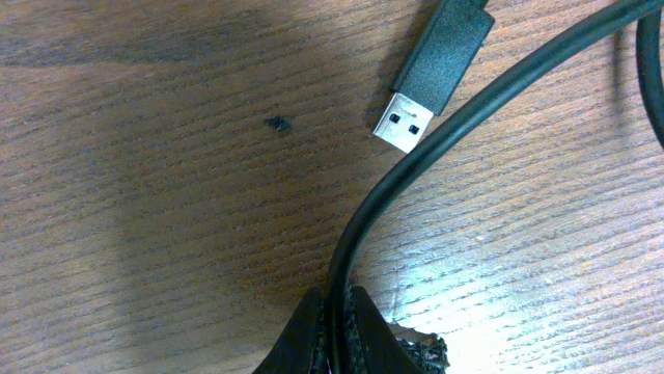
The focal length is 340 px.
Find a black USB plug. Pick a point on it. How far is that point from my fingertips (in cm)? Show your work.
Where the fingertips would meet: at (331, 306), depth ~ 9.5 cm
Black USB plug: at (431, 68), depth ~ 8.9 cm
Ahead = object depth - fingertip depth = 8.9 - 9.5 = -0.6 cm
Right of the fingertips ~ 2.6 cm
Down from the fingertips ~ -6.5 cm
Total distance = sqrt(ahead**2 + right**2 + down**2) = sqrt((-0.6)**2 + 2.6**2 + (-6.5)**2) = 7.0 cm
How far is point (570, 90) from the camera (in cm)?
9.6
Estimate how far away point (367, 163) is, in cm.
9.4
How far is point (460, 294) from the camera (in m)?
0.10
